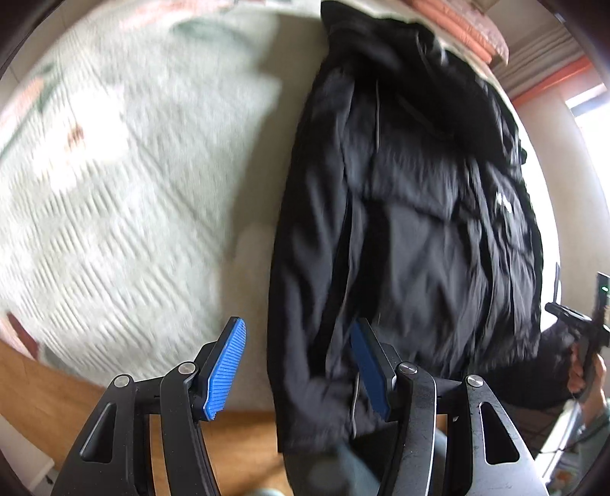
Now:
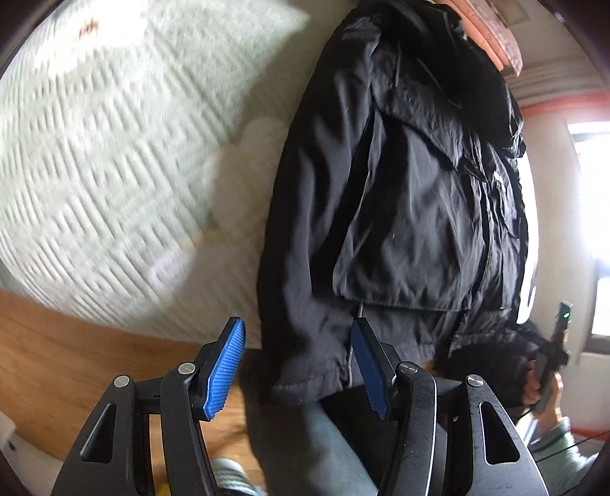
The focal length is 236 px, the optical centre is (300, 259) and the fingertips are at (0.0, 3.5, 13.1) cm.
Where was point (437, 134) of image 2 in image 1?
[427, 187]
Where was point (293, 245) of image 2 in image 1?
[288, 348]
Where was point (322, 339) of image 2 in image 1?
[325, 405]
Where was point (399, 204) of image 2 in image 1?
[383, 289]
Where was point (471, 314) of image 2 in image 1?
[481, 348]
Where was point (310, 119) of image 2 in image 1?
[289, 232]
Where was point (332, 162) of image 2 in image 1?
[312, 273]
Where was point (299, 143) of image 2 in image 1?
[281, 259]
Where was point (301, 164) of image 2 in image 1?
[285, 281]
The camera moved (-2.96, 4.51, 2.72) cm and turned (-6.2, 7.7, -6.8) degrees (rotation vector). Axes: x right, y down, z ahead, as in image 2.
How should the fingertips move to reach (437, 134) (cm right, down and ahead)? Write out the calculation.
Match in image 1: (427, 187)
Lens distortion: too large to triangulate
Depth ~ 17.0 cm
Right of the camera ~ 12.9 cm
Down from the camera ~ -11.8 cm
From the fingertips = (right, down, depth) - fingertips = (12.9, -11.8, 17.0) - (0.0, 3.5, 13.1) = (12.9, -15.3, 3.9) cm
Between the fingers? no
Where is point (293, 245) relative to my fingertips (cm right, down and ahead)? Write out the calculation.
Match in image 1: (288, 348)
Lens distortion: small
With the camera's turn undone = (288, 348) rotated by (6.2, -7.7, 6.8) degrees = (248, 317)
Shift in y = 317 - 245 = 72 px
Pixels from centre = 317 - 259 = 58 px
Depth = (focal length * move down - pixels from centre * move ahead) / shift = (236 * 4.51 - 58 * 2.72) / 72 = (1064.36 - 157.76) / 72 = 906.6 / 72 = 12.6 cm
Right of the camera = (x - centre x) * depth / focal length = (293 - 300) * 12.6 / 236 = -0.4 cm
Down from the camera = (y - centre y) * depth / focal length = (245 - 259) * 12.6 / 236 = -0.7 cm
From the fingertips = (right, down, depth) - fingertips = (-0.4, -0.7, 12.6) - (0.0, 3.5, 13.1) = (-0.4, -4.2, -0.5) cm
Between the fingers? no
